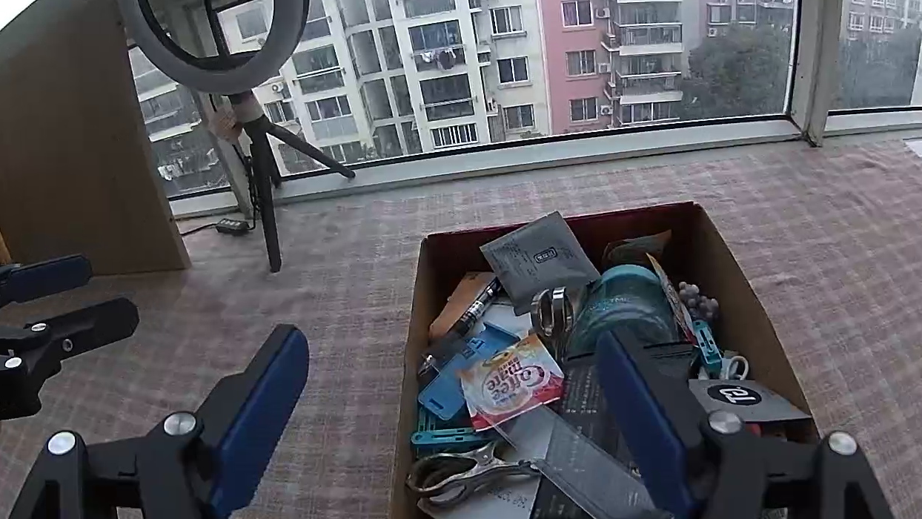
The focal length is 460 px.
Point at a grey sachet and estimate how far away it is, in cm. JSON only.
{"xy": [541, 259], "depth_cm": 35.9}
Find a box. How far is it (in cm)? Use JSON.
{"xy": [405, 455], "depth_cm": 24.5}
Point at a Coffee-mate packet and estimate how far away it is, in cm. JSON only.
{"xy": [509, 381], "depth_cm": 26.7}
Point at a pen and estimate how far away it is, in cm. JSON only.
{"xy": [479, 305], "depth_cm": 34.4}
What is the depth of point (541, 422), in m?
0.234
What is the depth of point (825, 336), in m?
0.308
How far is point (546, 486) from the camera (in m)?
0.198
